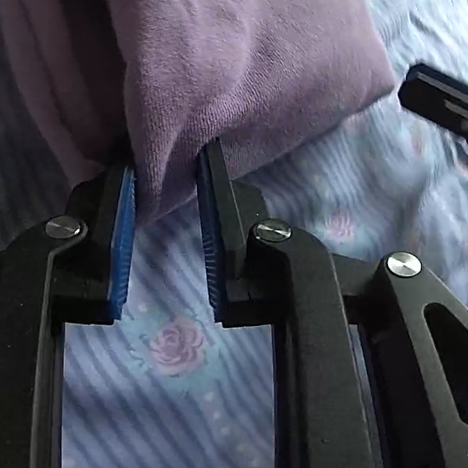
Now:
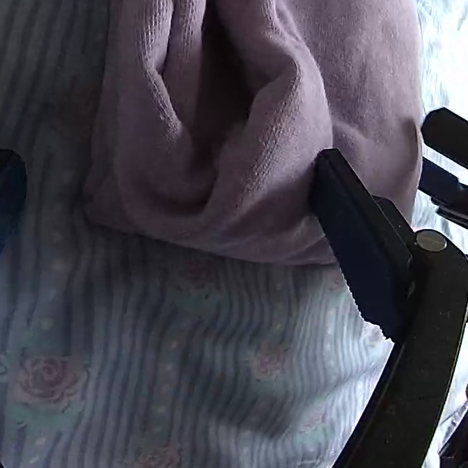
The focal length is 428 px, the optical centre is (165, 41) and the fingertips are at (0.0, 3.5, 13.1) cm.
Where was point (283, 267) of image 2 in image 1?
[299, 147]
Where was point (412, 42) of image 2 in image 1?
out of view
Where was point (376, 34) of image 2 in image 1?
out of view
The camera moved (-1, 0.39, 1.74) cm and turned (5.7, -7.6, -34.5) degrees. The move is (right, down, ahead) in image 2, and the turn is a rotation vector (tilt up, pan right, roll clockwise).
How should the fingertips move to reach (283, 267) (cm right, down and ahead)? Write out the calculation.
Same point in image 1: (299, 147)
Lens distortion: too large to triangulate
Depth ~ 15.9 cm
Right of the camera ~ 5.0 cm
Down from the camera ~ 9.6 cm
Offset = (right, down, depth) - fingertips = (5.0, 9.6, 15.9) - (0.0, 3.5, 13.1) = (5.0, 6.1, 2.8) cm
Would the fingertips close on that exact spot? no
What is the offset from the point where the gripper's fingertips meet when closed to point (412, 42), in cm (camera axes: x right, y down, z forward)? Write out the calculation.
Same point in image 1: out of view, so can't triangulate
Depth ~ 17.7 cm
Right of the camera ~ 11.6 cm
Down from the camera ~ 0.1 cm
Offset = (right, down, depth) - fingertips = (11.6, 0.1, 17.7) - (0.0, 3.5, 13.1) = (11.6, -3.4, 4.6) cm
Would the fingertips close on that exact spot? no
